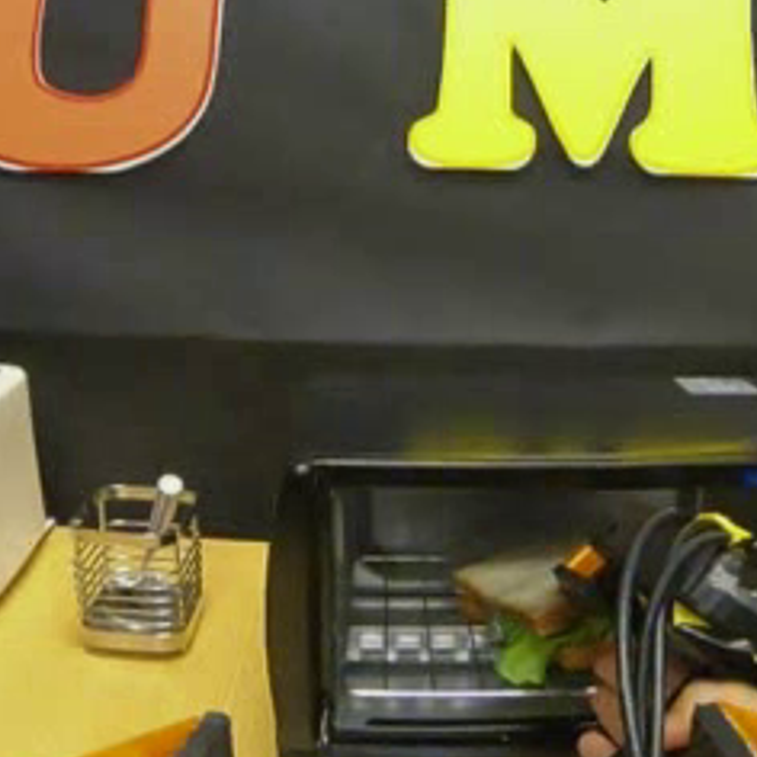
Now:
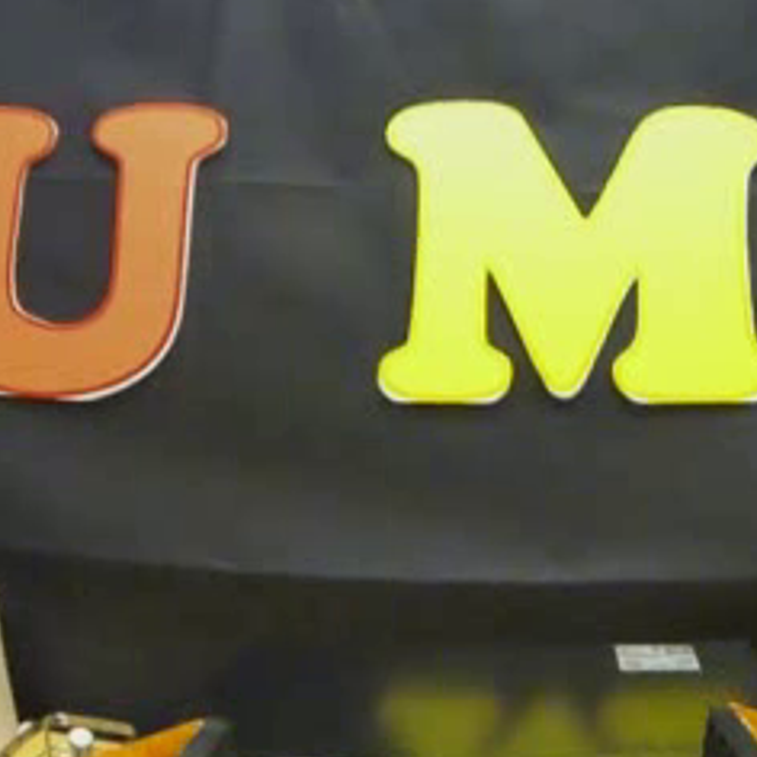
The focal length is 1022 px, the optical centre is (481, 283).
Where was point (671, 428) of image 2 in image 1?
[682, 199]
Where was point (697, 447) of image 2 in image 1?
[706, 219]
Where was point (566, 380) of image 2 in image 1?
[585, 149]
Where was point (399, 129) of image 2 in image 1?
out of view
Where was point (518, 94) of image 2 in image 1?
out of view
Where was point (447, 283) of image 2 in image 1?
[474, 56]
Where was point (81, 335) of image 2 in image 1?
[109, 107]
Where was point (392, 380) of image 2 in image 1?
[421, 145]
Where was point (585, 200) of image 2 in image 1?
out of view
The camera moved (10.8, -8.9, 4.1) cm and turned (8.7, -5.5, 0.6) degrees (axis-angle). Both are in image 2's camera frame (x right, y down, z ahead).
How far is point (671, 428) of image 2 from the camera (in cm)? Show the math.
Same point in image 1: (682, 199)
Lens distortion: too large to triangulate
Estimated depth ≈ 87.2 cm
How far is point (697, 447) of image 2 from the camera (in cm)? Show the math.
Same point in image 1: (706, 219)
Lens distortion: too large to triangulate
Estimated depth ≈ 86.9 cm
